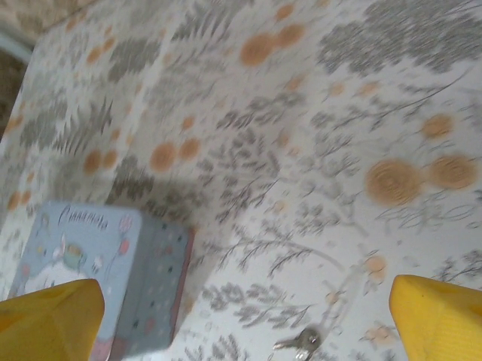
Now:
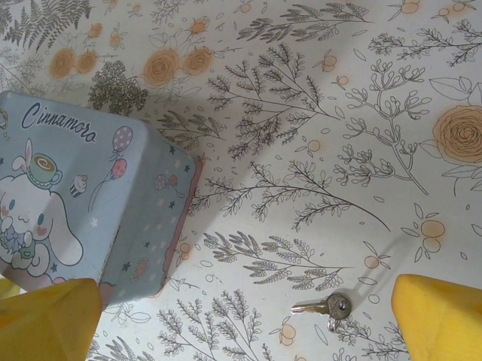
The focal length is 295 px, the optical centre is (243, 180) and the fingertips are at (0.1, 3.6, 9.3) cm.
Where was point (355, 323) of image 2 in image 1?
[325, 354]
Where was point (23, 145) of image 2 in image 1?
[59, 238]
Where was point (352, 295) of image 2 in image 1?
[319, 329]
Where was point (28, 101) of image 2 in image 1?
[62, 205]
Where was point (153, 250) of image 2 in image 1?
[158, 308]
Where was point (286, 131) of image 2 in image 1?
[257, 197]
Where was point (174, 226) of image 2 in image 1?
[175, 286]
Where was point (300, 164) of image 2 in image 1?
[269, 222]
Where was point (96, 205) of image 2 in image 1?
[109, 277]
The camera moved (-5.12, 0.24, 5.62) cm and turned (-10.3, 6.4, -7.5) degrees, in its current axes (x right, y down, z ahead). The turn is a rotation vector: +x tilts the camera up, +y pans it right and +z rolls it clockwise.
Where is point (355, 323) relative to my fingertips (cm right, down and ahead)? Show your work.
Same point in image 1: (325, 354)
Lens distortion: small
Without the rotation = (325, 354) rotated by (10.3, -6.4, 7.5) degrees = (268, 292)
Disparity in x = 268 - 355 = -87 px
Pixels from centre = 268 - 243 = 25 px
Depth = (focal length * move right - pixels from centre * move ahead) / disparity = (295 * (-5.12) - 25 * 5.62) / (-87) = (-1510.4 - 140.5) / (-87) = -1650.9 / (-87) = 19.0 cm
Right of the camera = (x - centre x) * depth / focal length = (355 - 243) * 19.0 / 295 = 7.2 cm
Down from the camera = (y - centre y) * depth / focal length = (323 - 180) * 19.0 / 295 = 9.2 cm
From the fingertips = (right, down, depth) - fingertips = (7.2, 9.2, 19.0) - (0.1, 3.6, 9.3) = (7.1, 5.6, 9.7) cm
Would closing now pinch that exact spot? no
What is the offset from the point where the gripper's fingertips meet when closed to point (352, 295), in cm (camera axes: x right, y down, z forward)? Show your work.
Same point in image 1: (319, 329)
Lens distortion: small
Without the rotation = (319, 329) rotated by (10.3, -6.4, 7.5) degrees = (266, 271)
Disparity in x = 266 - 352 = -86 px
Pixels from centre = 266 - 243 = 23 px
Depth = (focal length * move right - pixels from centre * move ahead) / disparity = (295 * (-5.12) - 23 * 5.62) / (-86) = (-1510.4 - 129.26) / (-86) = -1639.66 / (-86) = 19.1 cm
Right of the camera = (x - centre x) * depth / focal length = (352 - 243) * 19.1 / 295 = 7.1 cm
Down from the camera = (y - centre y) * depth / focal length = (295 - 180) * 19.1 / 295 = 7.4 cm
From the fingertips = (right, down, depth) - fingertips = (7.1, 7.4, 19.1) - (0.1, 3.6, 9.3) = (7.0, 3.8, 9.8) cm
Would closing now pinch that exact spot? no
